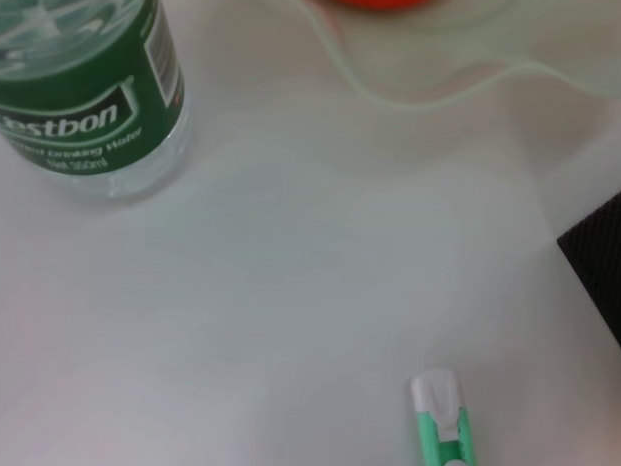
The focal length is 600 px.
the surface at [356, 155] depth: 8.9 inches.
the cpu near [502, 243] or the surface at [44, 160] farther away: Not in view.
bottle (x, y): [84, 95]
